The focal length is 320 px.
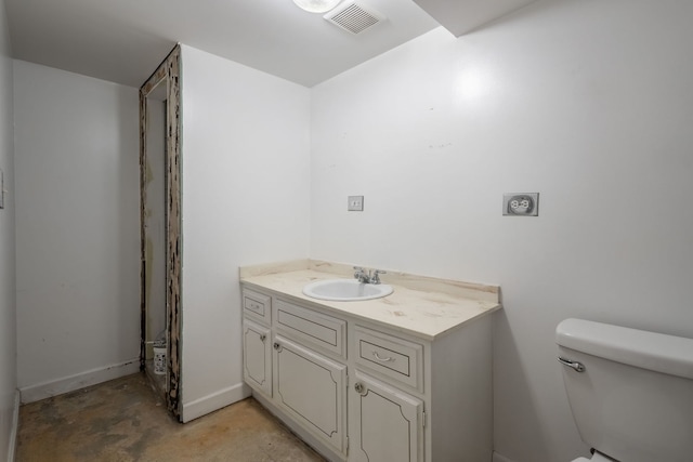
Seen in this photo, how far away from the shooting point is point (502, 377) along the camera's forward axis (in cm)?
148

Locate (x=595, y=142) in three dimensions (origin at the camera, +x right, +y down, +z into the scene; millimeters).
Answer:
(960, -343, 1227)

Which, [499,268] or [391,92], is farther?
[391,92]

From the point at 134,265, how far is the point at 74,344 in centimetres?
65

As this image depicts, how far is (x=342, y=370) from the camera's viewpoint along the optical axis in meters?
1.43

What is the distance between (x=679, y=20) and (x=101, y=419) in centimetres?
331

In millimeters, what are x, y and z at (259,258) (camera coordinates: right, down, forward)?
(-617, 192, 2246)

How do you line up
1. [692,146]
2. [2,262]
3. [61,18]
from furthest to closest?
[61,18] → [2,262] → [692,146]

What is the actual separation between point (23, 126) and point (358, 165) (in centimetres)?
220

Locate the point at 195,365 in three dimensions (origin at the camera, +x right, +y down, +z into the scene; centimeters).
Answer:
(-93, 82, 195)

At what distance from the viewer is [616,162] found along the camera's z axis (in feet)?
3.88

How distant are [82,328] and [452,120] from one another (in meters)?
2.85

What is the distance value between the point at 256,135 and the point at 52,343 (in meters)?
2.01

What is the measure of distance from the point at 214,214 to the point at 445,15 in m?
1.66

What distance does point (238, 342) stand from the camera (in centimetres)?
215

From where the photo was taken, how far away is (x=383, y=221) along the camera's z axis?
197 cm

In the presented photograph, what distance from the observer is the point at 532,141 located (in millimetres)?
1383

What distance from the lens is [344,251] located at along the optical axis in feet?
7.33

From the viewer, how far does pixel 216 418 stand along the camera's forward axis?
195cm

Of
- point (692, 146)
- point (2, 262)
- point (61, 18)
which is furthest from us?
point (61, 18)

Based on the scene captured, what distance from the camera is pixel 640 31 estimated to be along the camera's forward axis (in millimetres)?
1134

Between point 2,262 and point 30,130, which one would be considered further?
point 30,130

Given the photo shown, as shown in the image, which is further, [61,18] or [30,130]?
[30,130]
